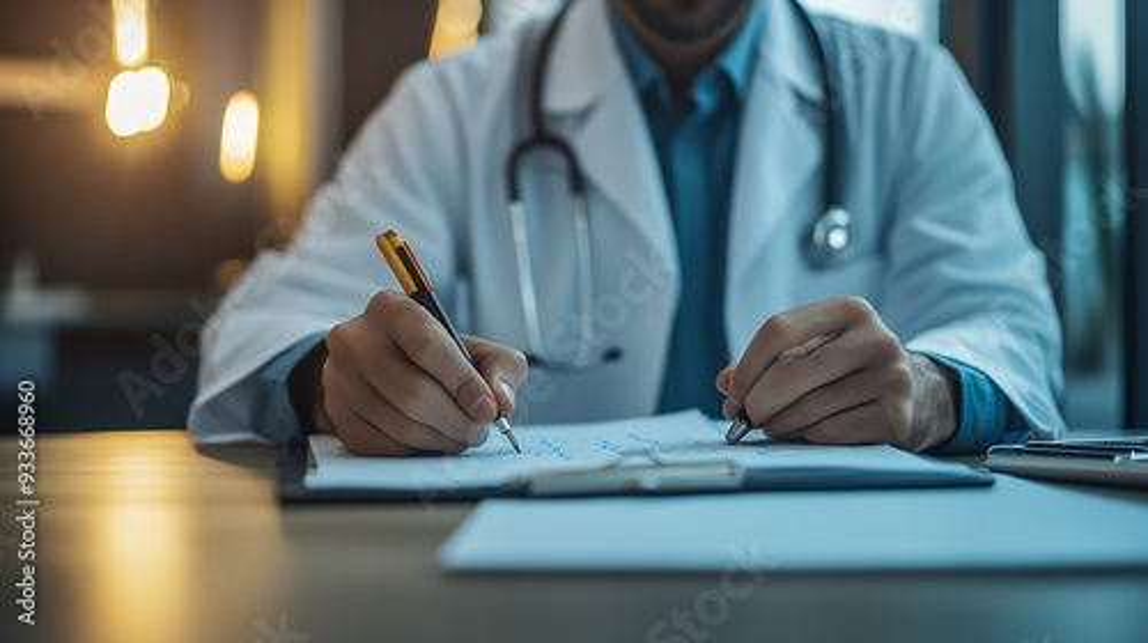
Figure out the length of the pen at (428, 299).
a. 5 in
b. 1 in
c. 3 in
d. 11 in
Answer: a
How far is the clipboard at (637, 478) from the handwritten note on paper at (577, 453)?
a. 3 in
b. 6 in
c. 10 in
Answer: b
I'd like the real length of the handwritten note on paper at (577, 453), please.
a. 36 in
b. 12 in
c. 21 in
d. 62 in
Answer: b
So how far is the pen at (428, 299) from the clipboard clip at (639, 478)?
a. 9 in
b. 13 in
c. 6 in
Answer: a
Quick one: depth of the clipboard at (637, 478)?
a. 18 in
b. 81 in
c. 38 in
Answer: c
What's the end-to-end length of the clipboard at (637, 478)?
a. 12 in
b. 25 in
c. 6 in
d. 51 in
Answer: a
